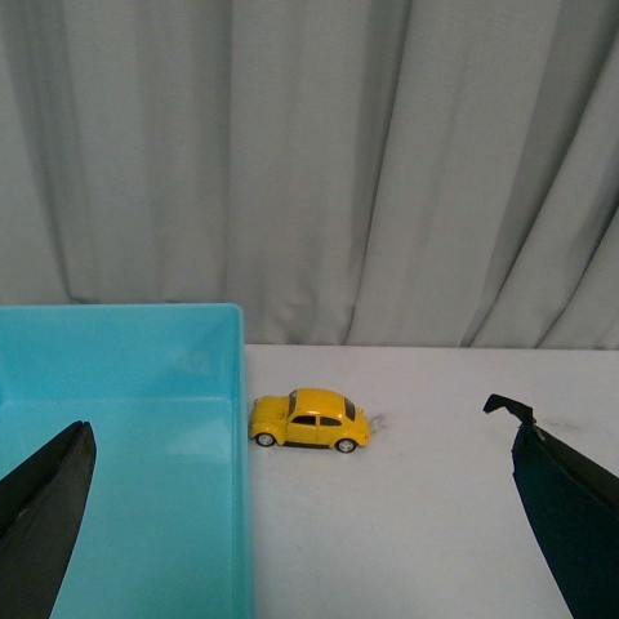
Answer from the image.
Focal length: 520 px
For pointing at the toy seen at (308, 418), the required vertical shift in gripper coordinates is down.
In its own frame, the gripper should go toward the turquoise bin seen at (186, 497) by 56 mm to the left and 251 mm down.
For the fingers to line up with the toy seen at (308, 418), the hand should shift 43 mm to the right.
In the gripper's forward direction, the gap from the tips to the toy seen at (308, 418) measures 253 mm.
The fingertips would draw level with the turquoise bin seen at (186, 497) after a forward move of 198 mm.
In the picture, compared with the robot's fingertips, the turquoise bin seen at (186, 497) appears lower.
